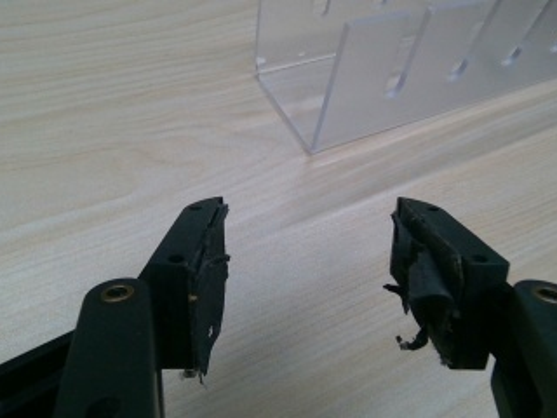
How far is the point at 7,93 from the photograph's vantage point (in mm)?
185

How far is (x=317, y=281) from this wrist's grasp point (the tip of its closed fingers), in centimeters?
4.2

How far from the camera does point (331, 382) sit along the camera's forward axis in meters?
0.130

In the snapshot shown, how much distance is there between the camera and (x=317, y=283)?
149 millimetres

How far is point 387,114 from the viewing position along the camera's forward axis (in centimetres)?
18.6

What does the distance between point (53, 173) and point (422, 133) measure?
18.0cm

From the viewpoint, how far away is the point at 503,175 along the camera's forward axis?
192mm

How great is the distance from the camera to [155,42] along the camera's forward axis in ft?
0.717

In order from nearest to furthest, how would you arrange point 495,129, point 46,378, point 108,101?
point 46,378
point 108,101
point 495,129

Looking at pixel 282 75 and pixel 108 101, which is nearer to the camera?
pixel 108 101

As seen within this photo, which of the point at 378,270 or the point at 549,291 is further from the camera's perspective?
the point at 378,270

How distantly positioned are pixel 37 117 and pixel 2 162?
0.029 m

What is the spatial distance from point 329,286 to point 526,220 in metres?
0.105

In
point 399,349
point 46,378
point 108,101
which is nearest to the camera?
point 46,378

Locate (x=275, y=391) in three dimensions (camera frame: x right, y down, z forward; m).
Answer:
(-0.001, 0.061, 0.126)

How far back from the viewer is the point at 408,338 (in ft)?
0.462

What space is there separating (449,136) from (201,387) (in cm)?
17.3

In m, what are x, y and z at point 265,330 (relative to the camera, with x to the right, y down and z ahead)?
(-0.005, 0.044, 0.137)

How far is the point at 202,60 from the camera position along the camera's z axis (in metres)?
0.215

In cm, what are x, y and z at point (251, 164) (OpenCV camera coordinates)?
(-1.3, -2.1, 17.7)

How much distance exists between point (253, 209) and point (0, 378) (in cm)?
11.3

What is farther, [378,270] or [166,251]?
[378,270]

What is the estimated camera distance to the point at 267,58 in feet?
0.681

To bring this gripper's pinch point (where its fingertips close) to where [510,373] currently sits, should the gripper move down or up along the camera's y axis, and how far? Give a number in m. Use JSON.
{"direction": "down", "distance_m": 0.021}

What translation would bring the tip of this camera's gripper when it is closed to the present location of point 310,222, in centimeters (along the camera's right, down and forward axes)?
(0.4, -0.2, 5.0)

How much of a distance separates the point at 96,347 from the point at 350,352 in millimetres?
101

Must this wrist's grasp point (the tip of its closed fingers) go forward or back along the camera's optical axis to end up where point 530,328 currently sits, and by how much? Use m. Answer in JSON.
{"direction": "back", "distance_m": 0.054}
